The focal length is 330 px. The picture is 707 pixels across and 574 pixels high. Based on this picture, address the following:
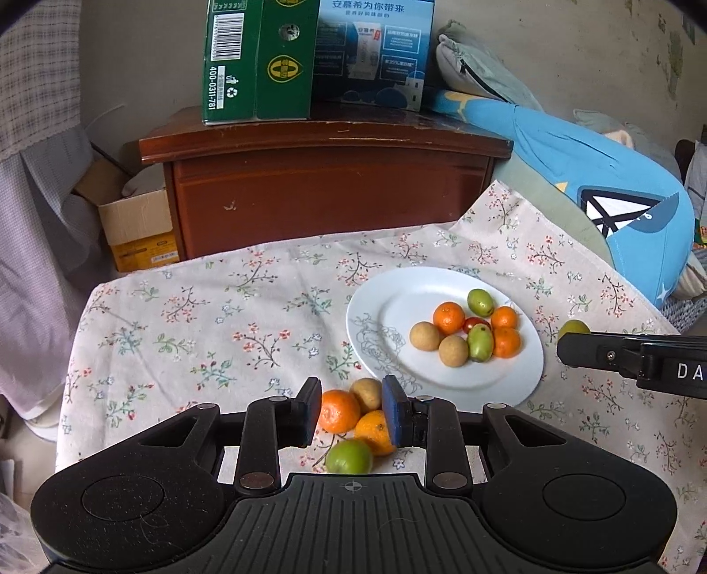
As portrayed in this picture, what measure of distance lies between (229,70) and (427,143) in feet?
0.830

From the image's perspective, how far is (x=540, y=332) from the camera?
0.348 m

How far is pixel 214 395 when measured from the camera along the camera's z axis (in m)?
0.250

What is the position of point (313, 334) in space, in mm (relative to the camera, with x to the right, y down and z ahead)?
(-39, 28, 312)

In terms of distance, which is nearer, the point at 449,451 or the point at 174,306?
the point at 449,451

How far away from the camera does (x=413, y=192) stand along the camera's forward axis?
0.438m

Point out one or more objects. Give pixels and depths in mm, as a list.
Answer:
- open cardboard box [137, 230]: 430 mm
- green carton [259, 62]: 255 mm
- blue carton [376, 49]: 464 mm
- blue cushion [597, 177]: 303 mm
- orange [374, 432]: 215 mm
- flowered tablecloth [212, 318]: 318 mm

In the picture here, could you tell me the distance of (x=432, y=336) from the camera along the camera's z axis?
0.964 ft

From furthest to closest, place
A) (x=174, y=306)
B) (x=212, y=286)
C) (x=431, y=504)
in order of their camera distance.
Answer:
1. (x=212, y=286)
2. (x=174, y=306)
3. (x=431, y=504)

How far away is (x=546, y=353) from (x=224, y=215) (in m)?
0.400

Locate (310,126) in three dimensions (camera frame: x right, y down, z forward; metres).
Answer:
(-0.047, -0.191, 0.316)

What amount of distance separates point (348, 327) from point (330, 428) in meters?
0.105

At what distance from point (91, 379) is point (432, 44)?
2.344 feet

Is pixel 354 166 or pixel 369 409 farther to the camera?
pixel 354 166

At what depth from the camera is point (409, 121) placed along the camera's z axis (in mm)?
391

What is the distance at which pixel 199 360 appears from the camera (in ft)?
0.902

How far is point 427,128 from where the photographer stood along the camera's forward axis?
362mm

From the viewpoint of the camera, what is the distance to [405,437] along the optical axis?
0.104 meters
